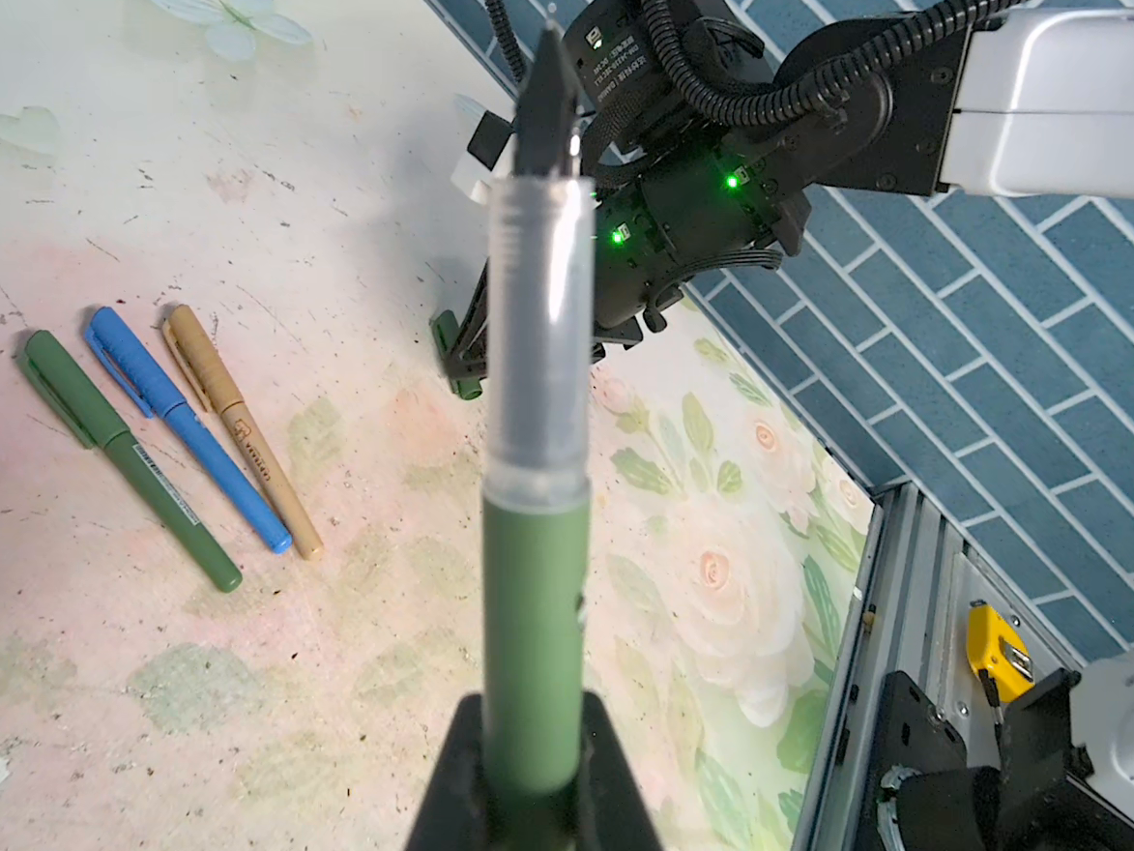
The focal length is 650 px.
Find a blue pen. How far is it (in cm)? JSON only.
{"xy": [114, 341], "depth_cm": 30.0}
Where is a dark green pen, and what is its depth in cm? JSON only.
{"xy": [49, 366], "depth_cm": 28.2}
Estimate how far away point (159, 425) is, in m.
0.301
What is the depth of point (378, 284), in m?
0.409
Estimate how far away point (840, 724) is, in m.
0.425
